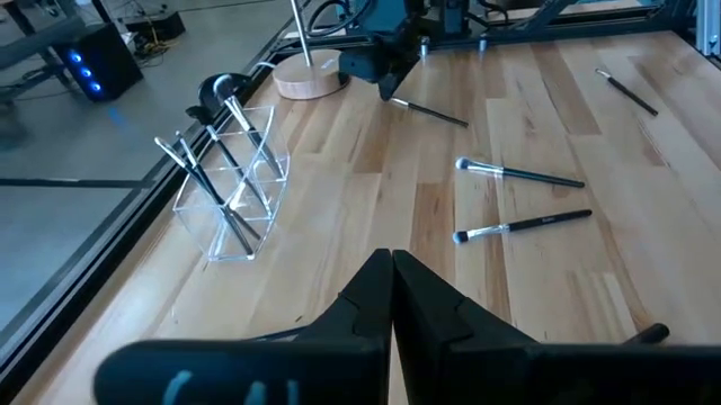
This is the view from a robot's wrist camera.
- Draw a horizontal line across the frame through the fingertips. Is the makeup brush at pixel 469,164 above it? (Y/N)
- Y
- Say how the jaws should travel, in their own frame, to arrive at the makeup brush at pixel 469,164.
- 0.114m to the right, 0.046m down, 0.328m forward
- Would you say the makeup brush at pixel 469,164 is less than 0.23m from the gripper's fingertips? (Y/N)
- N
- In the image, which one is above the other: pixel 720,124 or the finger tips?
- pixel 720,124
